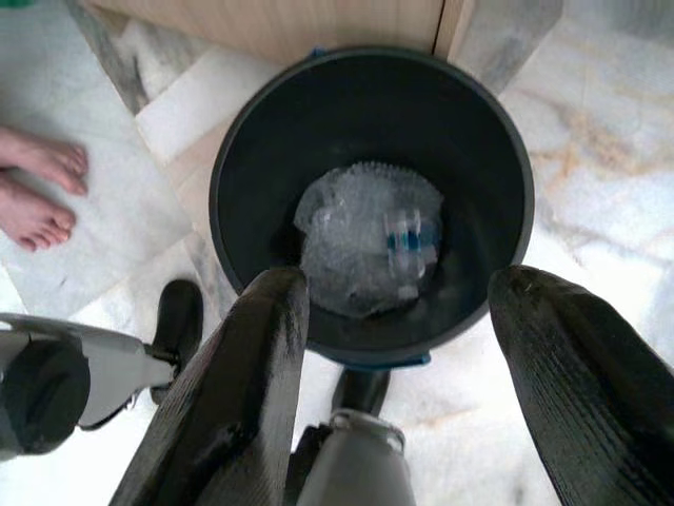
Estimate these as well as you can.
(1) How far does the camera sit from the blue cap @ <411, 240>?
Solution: 0.613 m
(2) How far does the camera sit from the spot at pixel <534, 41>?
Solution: 0.688 m
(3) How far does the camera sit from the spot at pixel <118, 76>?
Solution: 0.756 m
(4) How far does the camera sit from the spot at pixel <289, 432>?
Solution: 0.078 m
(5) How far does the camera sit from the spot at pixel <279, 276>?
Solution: 0.088 m
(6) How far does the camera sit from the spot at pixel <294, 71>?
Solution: 0.396 m
